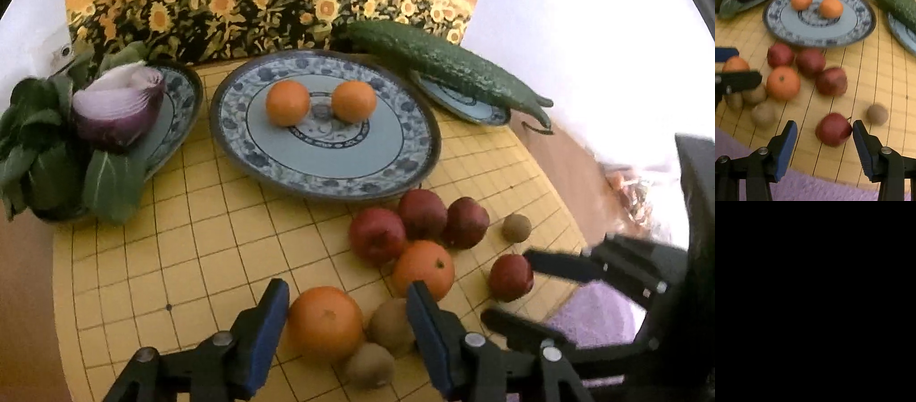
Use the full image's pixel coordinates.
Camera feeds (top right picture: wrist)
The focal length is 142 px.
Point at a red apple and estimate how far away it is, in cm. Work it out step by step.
Pixel: (833, 129)
Opposite edges: (821, 142), (846, 118)
Apparent size = √((846 − 821)² + (142 − 118)²) = 35 px
Real size ≈ 2.9 cm
Distance from the camera = focal length × real size / apparent size = 142 × 2.9 / 35 = 11.8 cm
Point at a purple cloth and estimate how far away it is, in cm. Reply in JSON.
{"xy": [802, 197], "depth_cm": 10.2}
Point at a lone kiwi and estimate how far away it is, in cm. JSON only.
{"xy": [877, 114], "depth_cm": 13.3}
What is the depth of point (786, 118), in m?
0.14
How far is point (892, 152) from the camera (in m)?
0.07
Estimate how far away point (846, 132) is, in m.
0.11
